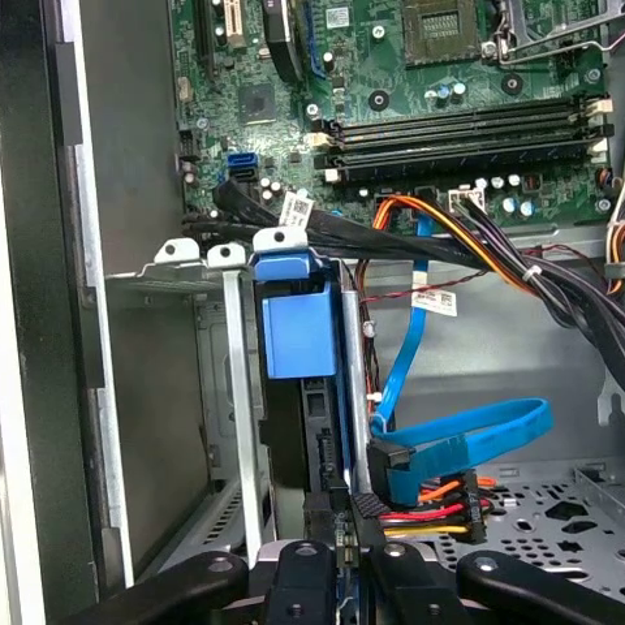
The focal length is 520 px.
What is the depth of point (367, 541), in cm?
12.2
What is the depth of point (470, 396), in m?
0.315
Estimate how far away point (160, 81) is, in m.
0.288
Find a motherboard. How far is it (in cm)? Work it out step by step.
Position in the image: (341, 103)
Endpoints: (177, 113), (607, 113)
Size in the image = 607 - 177 = 430 px
True size: about 24.1 cm
Distance = focal length * true size / size in the image = 520 * 24.1 / 430 = 29.1 cm
